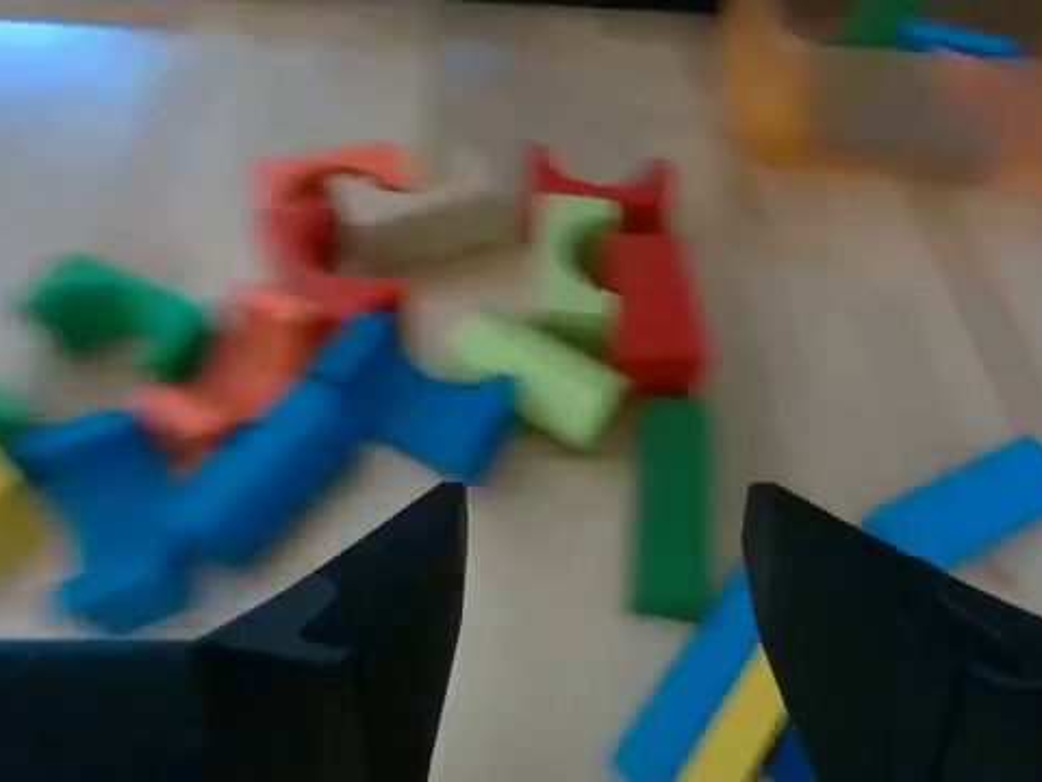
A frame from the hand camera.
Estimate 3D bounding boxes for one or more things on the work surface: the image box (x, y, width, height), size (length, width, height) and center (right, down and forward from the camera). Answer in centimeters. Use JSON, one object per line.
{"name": "blue rectangular block", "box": [165, 380, 198, 185], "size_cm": [6.1, 2.8, 2.8], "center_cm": [-7.8, 2.9, 22.3]}
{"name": "red rectangular block", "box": [601, 232, 107, 163], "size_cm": [6.1, 3.2, 3.0], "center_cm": [4.6, -2.4, 26.6]}
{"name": "red arch block", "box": [258, 143, 159, 178], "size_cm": [8.3, 5.9, 3.0], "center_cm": [-6.8, -5.5, 27.7]}
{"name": "light green block", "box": [534, 195, 87, 155], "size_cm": [6.3, 3.2, 3.1], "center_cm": [2.0, -4.0, 27.4]}

